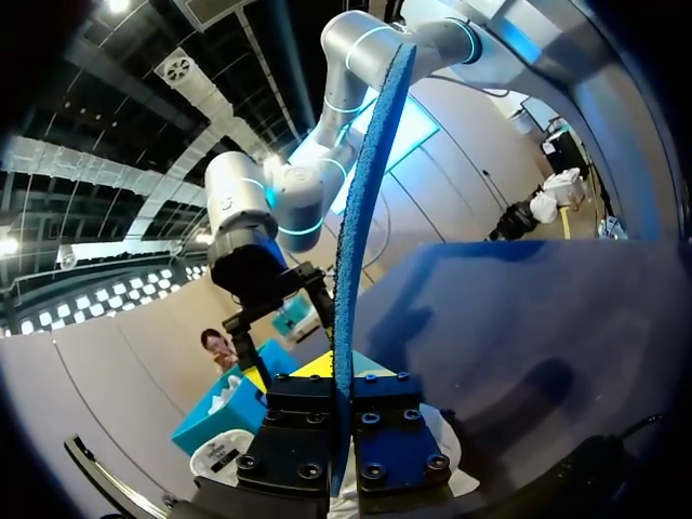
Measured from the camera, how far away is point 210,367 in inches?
75.02

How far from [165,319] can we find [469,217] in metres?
3.28

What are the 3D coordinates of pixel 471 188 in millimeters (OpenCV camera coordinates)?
(1283, -763, 1951)

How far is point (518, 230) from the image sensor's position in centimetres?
169.8

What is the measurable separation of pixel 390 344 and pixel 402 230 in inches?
71.20

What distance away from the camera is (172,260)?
17.426 feet

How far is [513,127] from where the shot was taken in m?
1.67

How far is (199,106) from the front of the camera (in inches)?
109.43

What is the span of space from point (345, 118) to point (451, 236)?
1934mm

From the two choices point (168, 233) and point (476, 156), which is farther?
point (168, 233)

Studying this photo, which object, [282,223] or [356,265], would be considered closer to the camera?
[356,265]

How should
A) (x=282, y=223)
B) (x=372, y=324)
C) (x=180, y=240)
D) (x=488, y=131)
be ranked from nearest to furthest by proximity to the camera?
(x=282, y=223), (x=372, y=324), (x=488, y=131), (x=180, y=240)

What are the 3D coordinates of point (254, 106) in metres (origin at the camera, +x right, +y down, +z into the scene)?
(-1.880, -3.324, 3.693)

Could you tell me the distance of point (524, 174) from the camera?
1.81 m

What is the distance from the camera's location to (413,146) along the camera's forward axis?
1453mm

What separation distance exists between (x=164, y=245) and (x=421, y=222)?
20.770 ft

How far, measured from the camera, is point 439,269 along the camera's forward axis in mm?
594

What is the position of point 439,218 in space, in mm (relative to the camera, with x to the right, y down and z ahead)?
(927, -445, 2061)

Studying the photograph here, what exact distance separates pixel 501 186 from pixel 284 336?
8.480ft

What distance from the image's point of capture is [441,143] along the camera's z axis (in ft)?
6.17

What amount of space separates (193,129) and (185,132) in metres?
0.17

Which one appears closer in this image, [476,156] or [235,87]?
[476,156]

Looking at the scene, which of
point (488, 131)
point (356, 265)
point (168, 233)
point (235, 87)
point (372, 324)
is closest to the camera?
point (356, 265)
